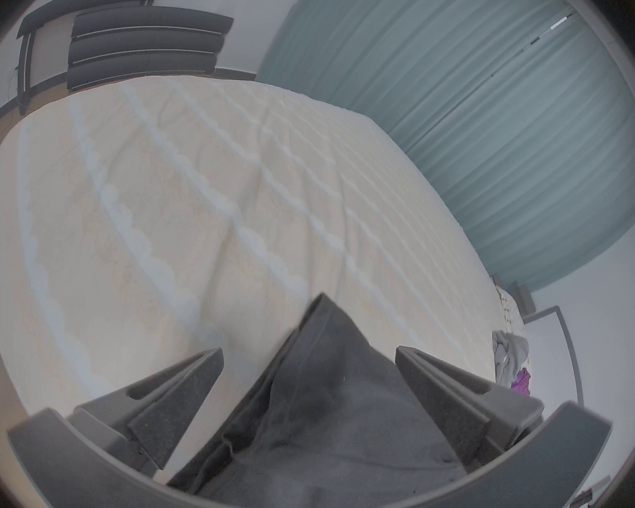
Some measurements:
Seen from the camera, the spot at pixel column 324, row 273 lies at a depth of 7.3 inches.
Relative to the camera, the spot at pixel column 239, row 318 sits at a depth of 4.8 inches.
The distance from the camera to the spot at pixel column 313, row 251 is 7.5 inches.
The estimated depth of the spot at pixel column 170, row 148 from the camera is 5.8 inches.
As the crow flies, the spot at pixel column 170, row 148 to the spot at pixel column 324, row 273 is 8.1 inches.
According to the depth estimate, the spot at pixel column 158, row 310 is 3.6 inches from the camera.
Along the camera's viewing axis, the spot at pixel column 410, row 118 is 43.5 inches out.
